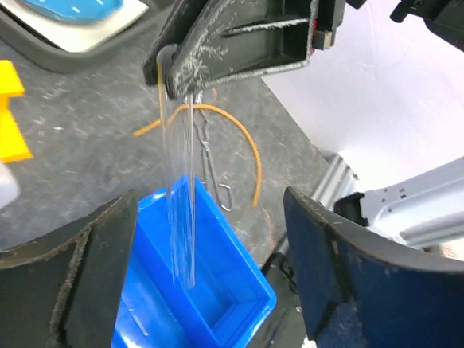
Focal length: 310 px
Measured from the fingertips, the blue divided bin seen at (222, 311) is 344mm away.
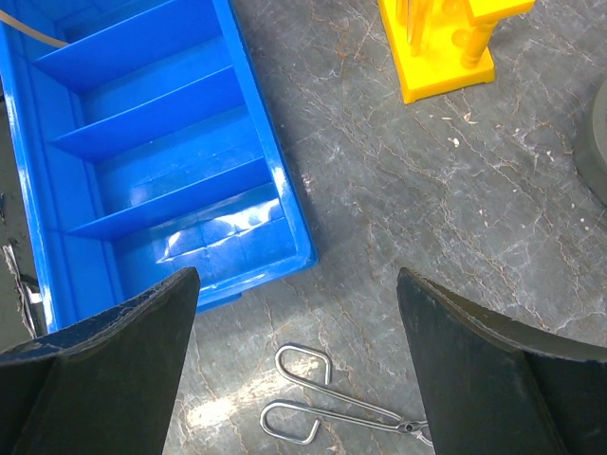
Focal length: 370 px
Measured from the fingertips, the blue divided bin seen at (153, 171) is 267mm away.
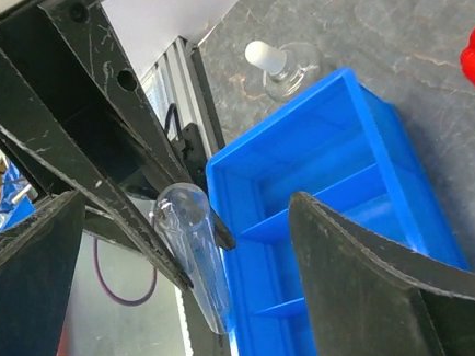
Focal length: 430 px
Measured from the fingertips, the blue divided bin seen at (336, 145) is 353mm away.
